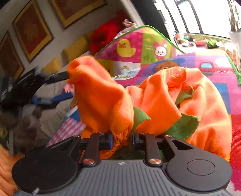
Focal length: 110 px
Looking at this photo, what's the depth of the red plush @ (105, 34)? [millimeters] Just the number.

1009

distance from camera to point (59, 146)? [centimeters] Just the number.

7.1

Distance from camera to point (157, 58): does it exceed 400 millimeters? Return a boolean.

True

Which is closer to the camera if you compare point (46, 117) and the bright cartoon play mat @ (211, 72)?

bright cartoon play mat @ (211, 72)

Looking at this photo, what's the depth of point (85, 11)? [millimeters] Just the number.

1118

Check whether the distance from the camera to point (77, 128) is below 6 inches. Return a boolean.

False

